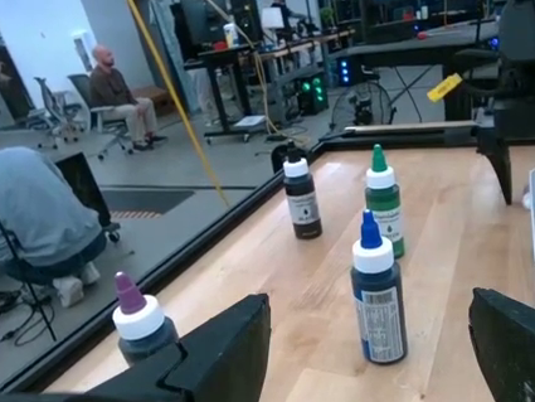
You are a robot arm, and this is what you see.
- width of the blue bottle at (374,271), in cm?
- I'd estimate 3.4 centimetres.
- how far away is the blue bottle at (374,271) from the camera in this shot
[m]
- It's 0.271 metres away.
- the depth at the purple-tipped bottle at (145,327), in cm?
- 24.9 centimetres or so.
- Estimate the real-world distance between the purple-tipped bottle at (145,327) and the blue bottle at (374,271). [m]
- About 0.148 metres, straight-line.
